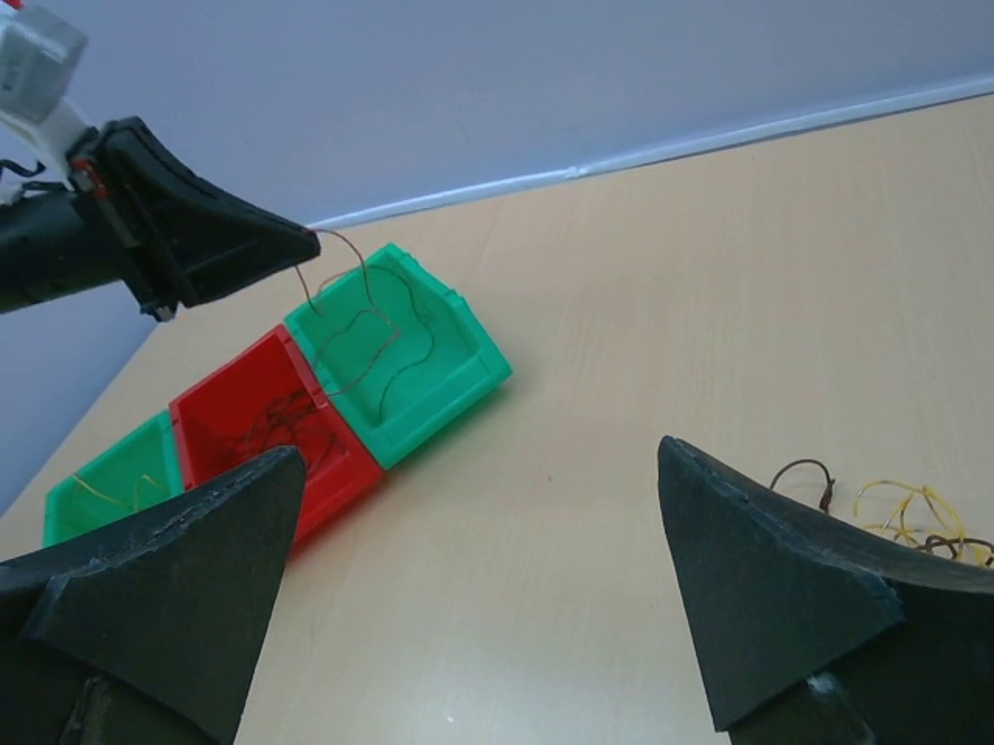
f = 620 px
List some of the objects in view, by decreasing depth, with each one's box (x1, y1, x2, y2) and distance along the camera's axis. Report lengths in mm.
- green plastic bin: [286, 245, 511, 469]; 569 mm
- red plastic bin: [169, 326, 385, 542]; 554 mm
- green plastic bin: [43, 411, 183, 546]; 533 mm
- yellow wire: [853, 480, 986, 565]; 299 mm
- black wire: [916, 534, 994, 568]; 299 mm

